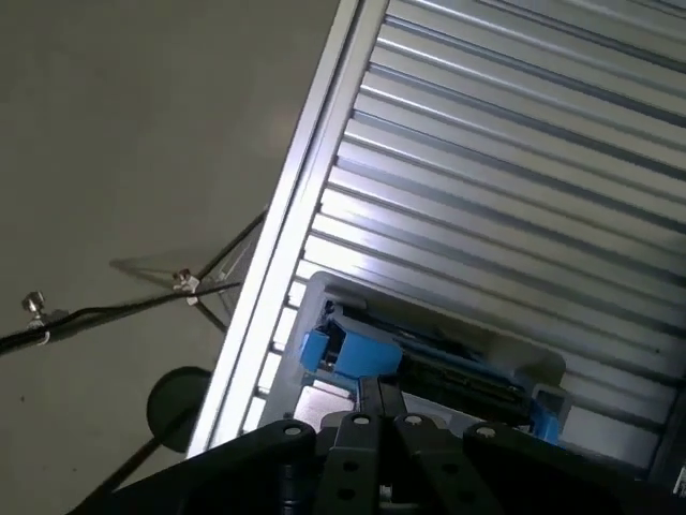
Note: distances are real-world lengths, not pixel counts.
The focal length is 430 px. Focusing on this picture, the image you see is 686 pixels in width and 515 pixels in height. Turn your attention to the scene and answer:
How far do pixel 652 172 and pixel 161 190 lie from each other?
1129 mm

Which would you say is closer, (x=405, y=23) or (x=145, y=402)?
(x=405, y=23)

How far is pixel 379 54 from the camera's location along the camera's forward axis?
1.136 feet

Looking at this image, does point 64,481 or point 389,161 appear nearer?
point 389,161

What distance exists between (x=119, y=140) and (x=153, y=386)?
0.69m

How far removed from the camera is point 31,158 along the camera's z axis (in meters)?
1.19

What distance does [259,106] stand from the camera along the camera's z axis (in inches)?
45.96

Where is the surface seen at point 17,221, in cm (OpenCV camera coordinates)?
(-92.2, -11.9, 119.0)

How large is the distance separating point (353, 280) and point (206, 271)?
2.919 feet

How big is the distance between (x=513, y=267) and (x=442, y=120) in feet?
0.44

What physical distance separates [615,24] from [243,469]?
1.383ft

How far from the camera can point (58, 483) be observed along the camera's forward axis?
3.882 feet

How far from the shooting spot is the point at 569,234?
0.34 meters

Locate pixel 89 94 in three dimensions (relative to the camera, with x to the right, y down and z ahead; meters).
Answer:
(-0.715, -0.476, 1.186)

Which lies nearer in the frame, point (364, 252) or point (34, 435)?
point (364, 252)

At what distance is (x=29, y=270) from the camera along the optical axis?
1186 millimetres

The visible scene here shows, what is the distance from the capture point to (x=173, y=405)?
44.54 inches

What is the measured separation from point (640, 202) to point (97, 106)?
1318 millimetres

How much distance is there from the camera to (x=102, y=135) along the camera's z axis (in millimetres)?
1182

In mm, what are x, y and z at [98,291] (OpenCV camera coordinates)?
(-682, 78, 1176)

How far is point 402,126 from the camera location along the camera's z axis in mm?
347
